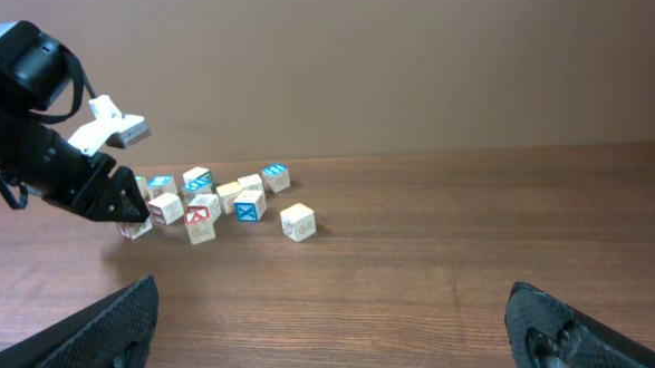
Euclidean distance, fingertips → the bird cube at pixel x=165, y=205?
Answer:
~43.7 cm
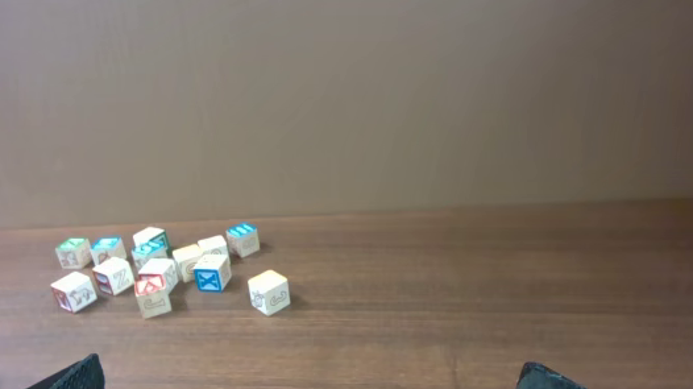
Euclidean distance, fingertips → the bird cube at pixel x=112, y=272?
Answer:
~43.7 cm
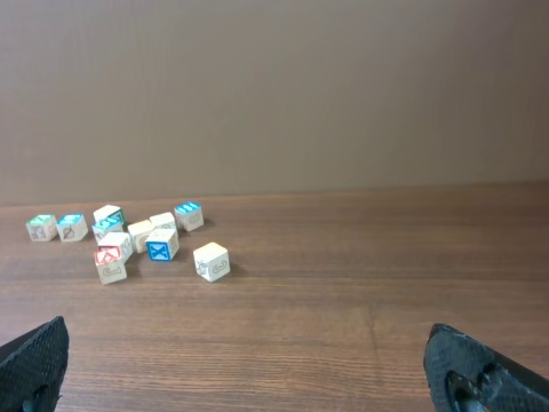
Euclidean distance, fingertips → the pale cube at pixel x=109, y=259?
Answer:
~38.0 cm
